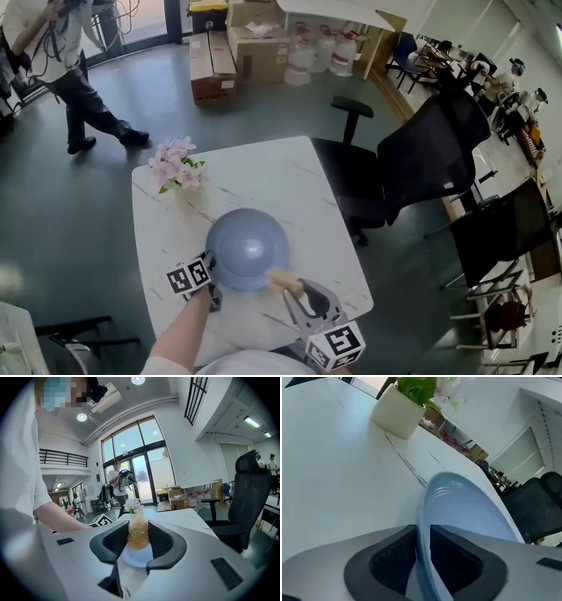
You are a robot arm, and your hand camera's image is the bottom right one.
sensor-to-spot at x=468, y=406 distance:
1.9 m.
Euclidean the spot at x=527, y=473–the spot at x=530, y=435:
1.9 m.
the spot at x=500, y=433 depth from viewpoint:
2.4 m.
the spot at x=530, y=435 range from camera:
2.6 m.
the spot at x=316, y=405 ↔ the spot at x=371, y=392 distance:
2.4 m.
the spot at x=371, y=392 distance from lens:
1.7 m.
